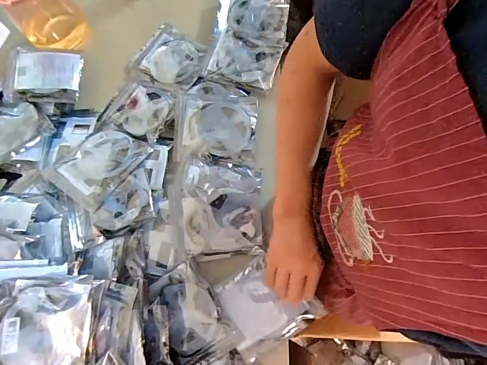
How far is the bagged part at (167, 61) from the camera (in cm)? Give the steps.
Opposite edges: (141, 48), (194, 82)
Actual size ≈ 12.7 cm
Size in pixels = √((194 − 141)² + (82 − 48)²) = 63 px
Focal length ≈ 300 px
Depth = focal length × actual size / size in pixels = 300 × 12.7 / 63 = 60.5 cm
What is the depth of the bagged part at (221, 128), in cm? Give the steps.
Opposite edges: (175, 128), (255, 128)
Actual size ≈ 14.7 cm
Size in pixels = 255 − 175 = 80 px
Depth = focal length × actual size / size in pixels = 300 × 14.7 / 80 = 55.1 cm
